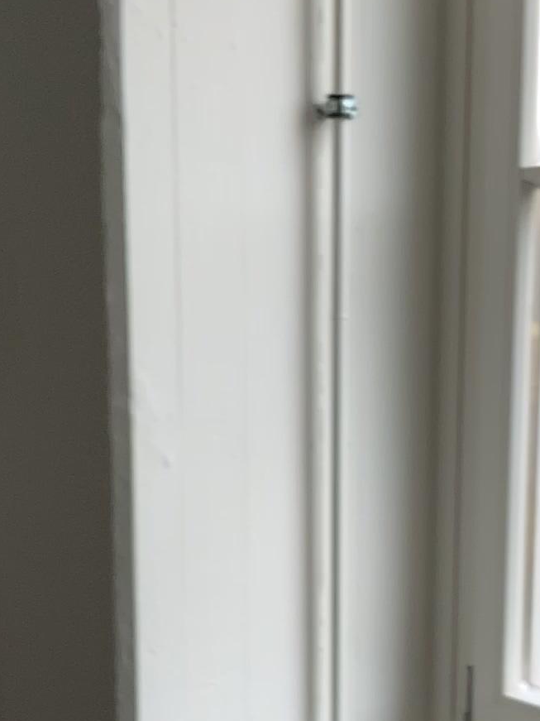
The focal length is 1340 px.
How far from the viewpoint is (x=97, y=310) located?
1684 millimetres

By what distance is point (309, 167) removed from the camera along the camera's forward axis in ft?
5.83

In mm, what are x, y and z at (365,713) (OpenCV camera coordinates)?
(135, 504, 1873)

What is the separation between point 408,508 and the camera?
191 centimetres

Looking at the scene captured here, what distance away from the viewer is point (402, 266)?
1.89 meters

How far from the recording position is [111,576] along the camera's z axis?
1.67 metres

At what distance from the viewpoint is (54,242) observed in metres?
1.82

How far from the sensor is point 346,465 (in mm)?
1829

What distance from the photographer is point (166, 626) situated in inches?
65.6

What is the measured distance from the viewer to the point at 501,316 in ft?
6.32

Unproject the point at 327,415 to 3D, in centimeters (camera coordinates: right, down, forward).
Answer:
(8, 7, 181)

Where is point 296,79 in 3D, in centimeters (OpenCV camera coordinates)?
(4, -35, 176)
